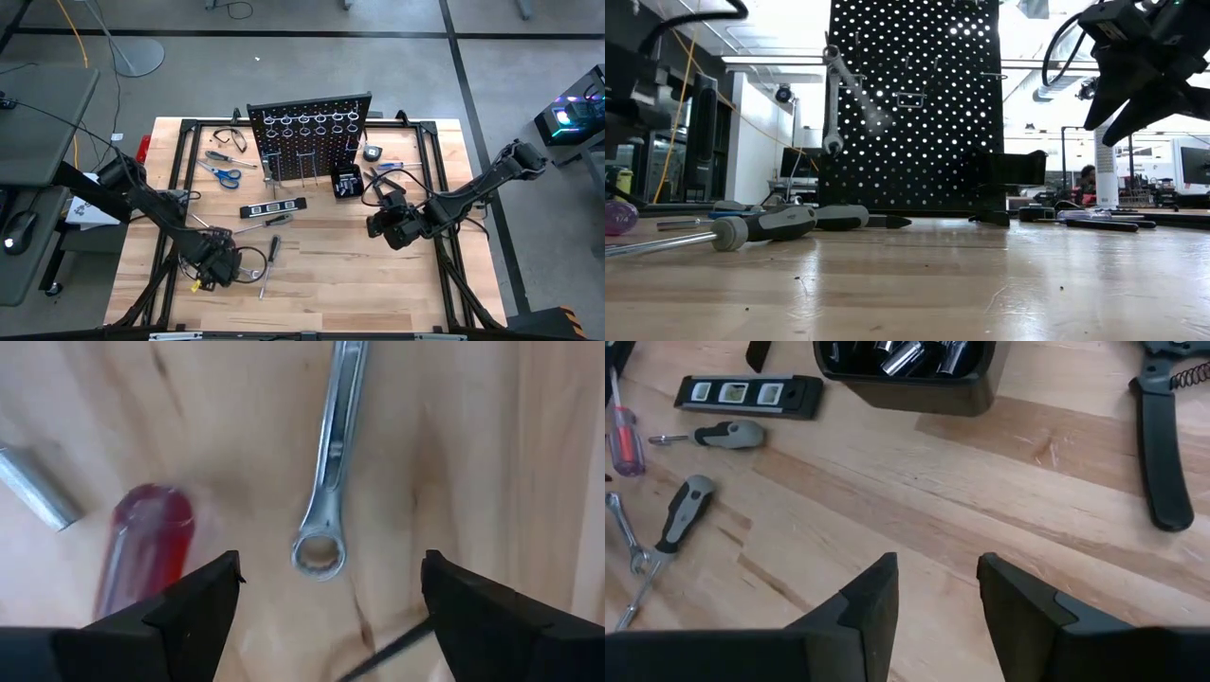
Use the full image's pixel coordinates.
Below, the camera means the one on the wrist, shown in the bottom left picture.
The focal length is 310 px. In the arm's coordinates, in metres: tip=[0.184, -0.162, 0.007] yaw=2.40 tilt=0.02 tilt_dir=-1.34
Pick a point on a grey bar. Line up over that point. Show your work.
Grey bar: pixel (33, 487)
Where the gripper would land: (330, 555)
Offset right in the picture ≈ -0.109 m
Offset up in the picture ≈ 0.027 m
Picture right, in the arm's axes = (cos(yaw), sin(yaw)) = (cos(2.40), sin(2.40)) = (-0.737, 0.675)
Picture up, in the arm's axes = (-sin(yaw), cos(yaw)) = (-0.675, -0.737)
Move = offset right × picture right + offset up × picture up = -0.109 × (-0.737, 0.675) + 0.027 × (-0.675, -0.737) = (0.062, -0.093) m
Target = tip + move = (0.184, -0.162) + (0.062, -0.093) = (0.246, -0.255) m
Distance to move = √(0.062² + (-0.093)²) = 0.112 m
Lined up to begin with (within 0.02 m)? 0.112 ≥ 0.02, so no
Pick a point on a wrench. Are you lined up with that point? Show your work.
Wrench: pixel (331, 464)
Where the gripper would land: (330, 555)
Offset right in the picture ≈ -0.001 m
Offset up in the picture ≈ 0.035 m
Picture right, in the arm's axes = (cos(yaw), sin(yaw)) = (cos(2.40), sin(2.40)) = (-0.737, 0.675)
Picture up, in the arm's axes = (-sin(yaw), cos(yaw)) = (-0.675, -0.737)
Move = offset right × picture right + offset up × picture up = -0.001 × (-0.737, 0.675) + 0.035 × (-0.675, -0.737) = (-0.023, -0.026) m
Target = tip + move = (0.184, -0.162) + (-0.023, -0.026) = (0.161, -0.188) m
Distance to move = √((-0.023)² + (-0.026)²) = 0.035 m
Lined up (within 0.02 m)? 0.035 ≥ 0.02, so no
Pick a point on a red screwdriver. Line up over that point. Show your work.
Red screwdriver: pixel (142, 554)
Where the gripper would land: (330, 555)
Offset right in the picture ≈ -0.065 m
Offset up in the picture ≈ 0.007 m
Picture right, in the arm's axes = (cos(yaw), sin(yaw)) = (cos(2.40), sin(2.40)) = (-0.737, 0.675)
Picture up, in the arm's axes = (-sin(yaw), cos(yaw)) = (-0.675, -0.737)
Move = offset right × picture right + offset up × picture up = -0.065 × (-0.737, 0.675) + 0.007 × (-0.675, -0.737) = (0.043, -0.049) m
Target = tip + move = (0.184, -0.162) + (0.043, -0.049) = (0.227, -0.211) m
Distance to move = √(0.043² + (-0.049)²) = 0.065 m
Lined up to begin with (within 0.02 m)? 0.065 ≥ 0.02, so no
